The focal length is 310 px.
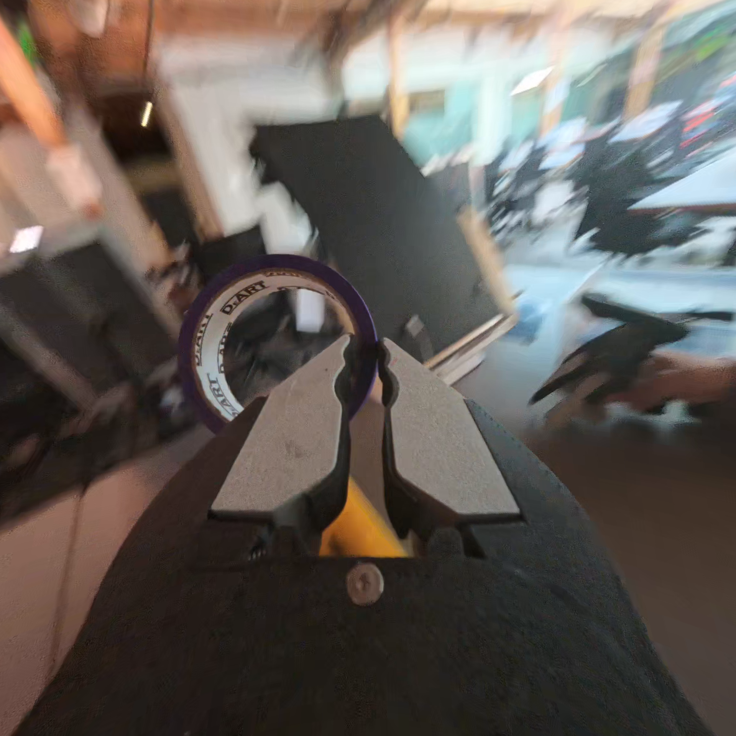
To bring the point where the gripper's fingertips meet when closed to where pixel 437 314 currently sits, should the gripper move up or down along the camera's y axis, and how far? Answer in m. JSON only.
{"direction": "up", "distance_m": 0.071}

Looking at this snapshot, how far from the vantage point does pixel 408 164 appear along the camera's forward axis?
21.55 inches

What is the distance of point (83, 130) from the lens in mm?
3965

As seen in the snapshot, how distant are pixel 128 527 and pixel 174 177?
5.949m

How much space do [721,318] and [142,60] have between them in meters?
6.122

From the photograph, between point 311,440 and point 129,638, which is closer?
point 129,638

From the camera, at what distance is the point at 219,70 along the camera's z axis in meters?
4.281

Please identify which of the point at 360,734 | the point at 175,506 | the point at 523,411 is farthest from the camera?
the point at 523,411

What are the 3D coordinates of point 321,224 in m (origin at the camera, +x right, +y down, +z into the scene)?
(-0.067, -0.206, 0.445)

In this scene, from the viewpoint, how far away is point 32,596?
39.8cm

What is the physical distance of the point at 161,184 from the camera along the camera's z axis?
4.738 meters

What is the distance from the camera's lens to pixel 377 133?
1.780ft

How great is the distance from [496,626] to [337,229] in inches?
18.87

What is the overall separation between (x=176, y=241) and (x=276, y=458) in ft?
9.695

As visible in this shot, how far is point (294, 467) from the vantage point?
74mm

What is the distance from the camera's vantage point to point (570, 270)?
2.633 meters

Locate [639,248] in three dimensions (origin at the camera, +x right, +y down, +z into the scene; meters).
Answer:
(1.591, -0.700, 1.809)

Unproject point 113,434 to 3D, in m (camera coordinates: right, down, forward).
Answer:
(-1.685, 0.440, 2.043)

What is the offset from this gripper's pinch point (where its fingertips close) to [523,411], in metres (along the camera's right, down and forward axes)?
(0.248, 0.084, 0.339)

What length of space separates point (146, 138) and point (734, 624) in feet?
21.242

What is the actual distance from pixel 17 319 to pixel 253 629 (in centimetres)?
78.7

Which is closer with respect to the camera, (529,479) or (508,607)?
(508,607)

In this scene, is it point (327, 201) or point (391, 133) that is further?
point (391, 133)

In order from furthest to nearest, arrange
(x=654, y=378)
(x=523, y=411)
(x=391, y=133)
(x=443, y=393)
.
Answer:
(x=391, y=133) > (x=523, y=411) > (x=654, y=378) > (x=443, y=393)

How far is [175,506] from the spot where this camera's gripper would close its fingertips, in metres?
0.106

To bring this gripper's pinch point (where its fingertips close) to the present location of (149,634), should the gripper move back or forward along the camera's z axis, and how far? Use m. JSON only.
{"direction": "back", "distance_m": 0.108}

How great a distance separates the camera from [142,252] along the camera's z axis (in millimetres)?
4015
